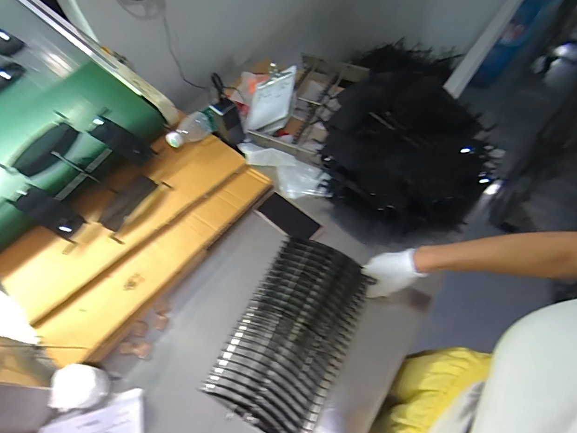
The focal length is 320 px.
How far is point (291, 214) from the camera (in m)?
0.740
